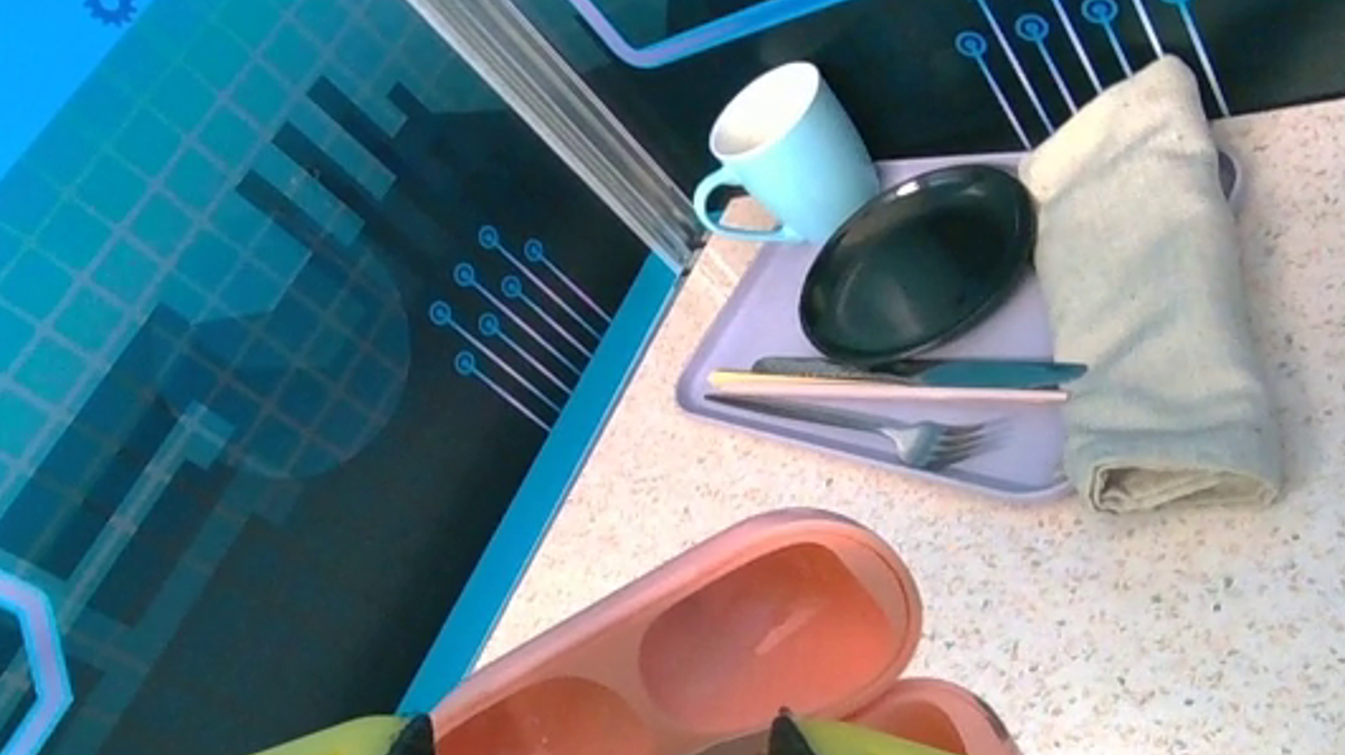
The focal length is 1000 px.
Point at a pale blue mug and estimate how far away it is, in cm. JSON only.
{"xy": [786, 155], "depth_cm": 62.6}
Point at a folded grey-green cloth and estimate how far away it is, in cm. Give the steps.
Pixel: (1153, 287)
Endpoints: (1047, 304), (1243, 276)
Apparent size = √((1243 − 1047)² + (304 − 276)²) = 198 px
Real size ≈ 8.9 cm
Distance = focal length × real size ÷ apparent size = 1000 × 8.9 ÷ 198 = 44.9 cm
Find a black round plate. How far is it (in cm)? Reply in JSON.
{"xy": [918, 257], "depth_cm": 60.7}
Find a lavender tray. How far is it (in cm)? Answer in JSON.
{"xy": [1011, 464], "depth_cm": 48.4}
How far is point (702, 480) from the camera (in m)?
0.642
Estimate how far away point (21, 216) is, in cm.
58.4
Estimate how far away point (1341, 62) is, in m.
0.478
